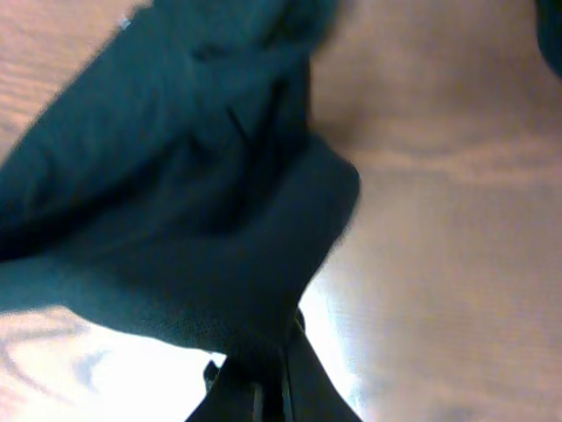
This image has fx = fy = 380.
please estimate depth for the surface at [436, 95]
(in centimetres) 31.5 centimetres
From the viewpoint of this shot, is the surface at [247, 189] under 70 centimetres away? yes
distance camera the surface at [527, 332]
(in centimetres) 30.4 centimetres
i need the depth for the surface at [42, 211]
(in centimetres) 35.5 centimetres
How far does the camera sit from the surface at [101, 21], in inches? 14.1 inches
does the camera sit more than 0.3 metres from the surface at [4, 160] yes
